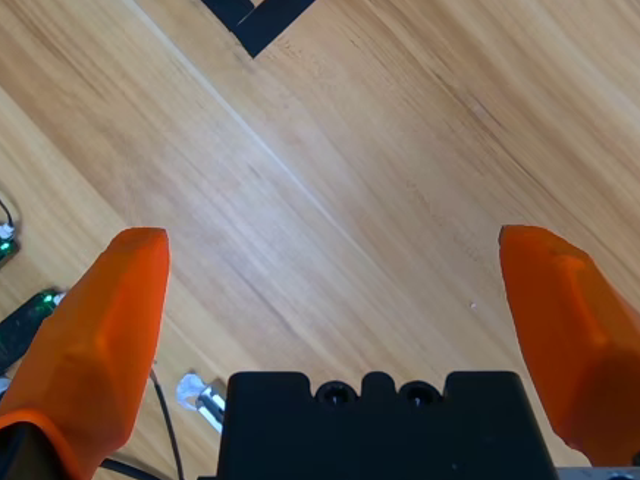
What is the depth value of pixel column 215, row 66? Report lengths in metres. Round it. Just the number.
0.32
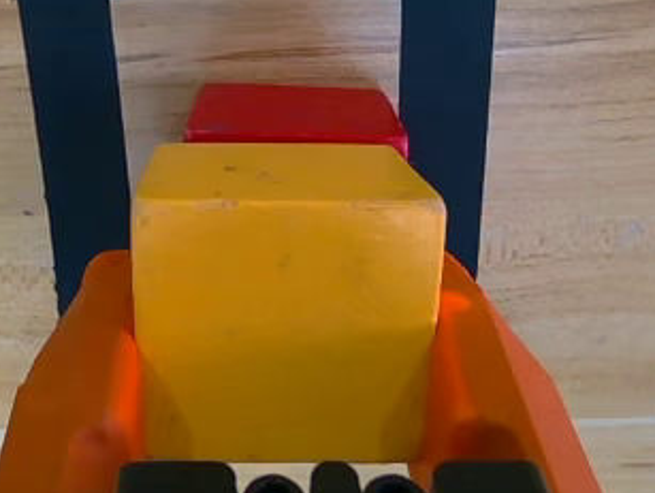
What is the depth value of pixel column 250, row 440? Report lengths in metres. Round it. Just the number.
0.12
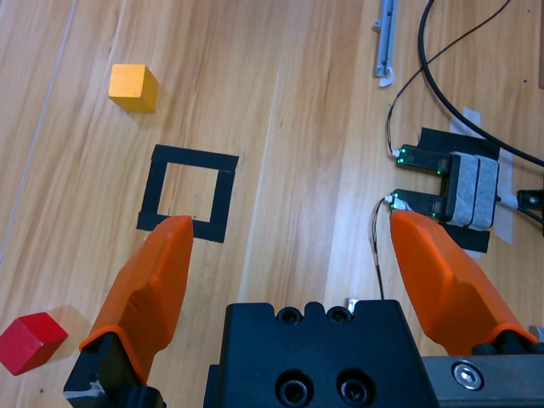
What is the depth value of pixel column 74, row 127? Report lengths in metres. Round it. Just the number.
0.41
